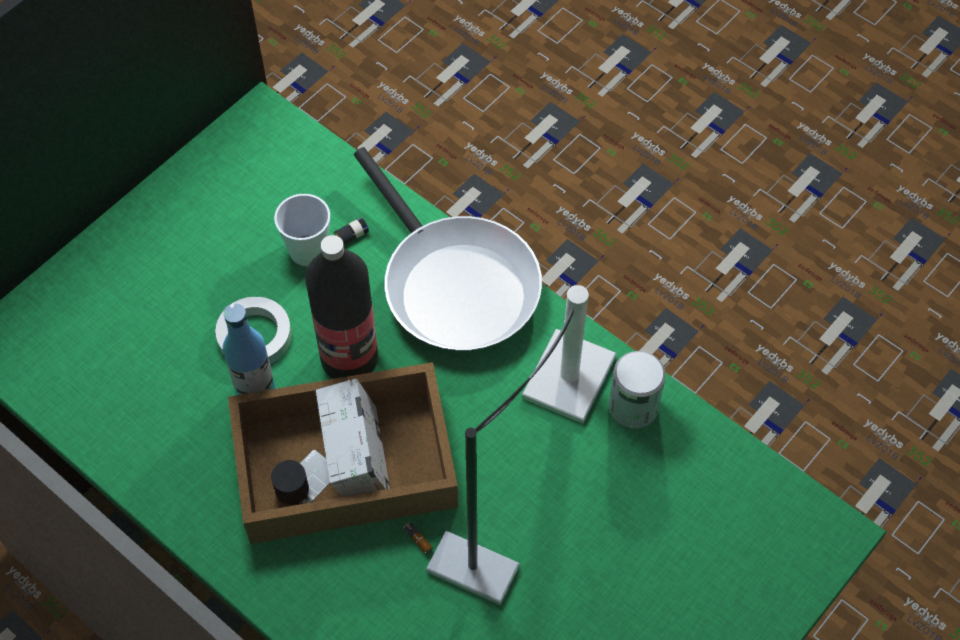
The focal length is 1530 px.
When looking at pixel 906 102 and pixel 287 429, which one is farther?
pixel 906 102

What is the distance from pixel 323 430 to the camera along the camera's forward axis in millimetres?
2144

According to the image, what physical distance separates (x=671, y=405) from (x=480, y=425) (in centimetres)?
55.2

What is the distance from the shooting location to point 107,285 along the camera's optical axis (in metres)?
2.383

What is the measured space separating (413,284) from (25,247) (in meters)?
0.598

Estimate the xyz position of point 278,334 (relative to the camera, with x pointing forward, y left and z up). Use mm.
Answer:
(2310, 305, -22)

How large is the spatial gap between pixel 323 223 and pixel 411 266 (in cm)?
15.3

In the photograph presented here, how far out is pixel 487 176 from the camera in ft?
10.910

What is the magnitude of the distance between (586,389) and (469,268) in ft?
0.924

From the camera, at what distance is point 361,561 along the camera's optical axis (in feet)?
7.057

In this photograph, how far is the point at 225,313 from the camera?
2.089 metres

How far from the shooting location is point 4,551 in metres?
2.886

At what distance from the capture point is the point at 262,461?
2.226 metres

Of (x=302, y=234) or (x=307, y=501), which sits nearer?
(x=307, y=501)

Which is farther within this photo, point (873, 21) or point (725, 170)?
point (873, 21)

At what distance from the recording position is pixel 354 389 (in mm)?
2164

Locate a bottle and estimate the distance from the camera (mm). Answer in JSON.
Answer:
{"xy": [245, 354], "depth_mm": 2143}

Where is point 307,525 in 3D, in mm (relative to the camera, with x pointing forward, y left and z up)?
(2147, 243, -289)
